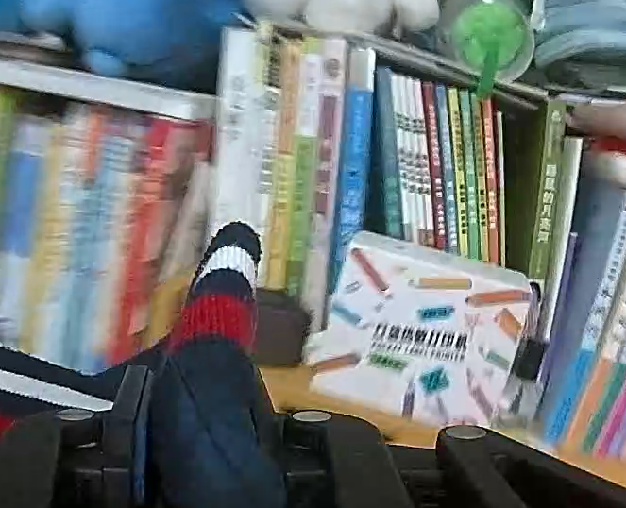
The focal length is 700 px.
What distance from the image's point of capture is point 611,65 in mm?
456

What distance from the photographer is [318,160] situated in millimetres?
479

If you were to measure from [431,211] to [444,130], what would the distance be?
0.176 ft

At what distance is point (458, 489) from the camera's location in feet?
0.279

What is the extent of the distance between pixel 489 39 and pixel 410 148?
101 millimetres

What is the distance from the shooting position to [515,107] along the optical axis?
1.510ft

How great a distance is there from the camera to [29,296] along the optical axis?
0.499 metres

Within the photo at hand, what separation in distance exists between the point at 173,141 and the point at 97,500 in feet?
1.175

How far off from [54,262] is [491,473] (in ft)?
1.489

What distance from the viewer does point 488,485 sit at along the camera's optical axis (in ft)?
0.263

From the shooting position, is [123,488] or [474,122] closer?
[123,488]

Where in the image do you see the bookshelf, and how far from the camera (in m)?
(418, 172), 0.477 m

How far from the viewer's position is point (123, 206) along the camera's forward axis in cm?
46.6

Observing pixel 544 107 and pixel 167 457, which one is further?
pixel 544 107

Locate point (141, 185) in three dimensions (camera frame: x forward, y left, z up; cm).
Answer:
(46.1, 11.1, 4.4)

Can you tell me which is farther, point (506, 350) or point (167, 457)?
point (506, 350)

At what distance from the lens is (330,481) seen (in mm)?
85

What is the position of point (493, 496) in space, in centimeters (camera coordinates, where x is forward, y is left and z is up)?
(7.7, -2.1, -2.7)
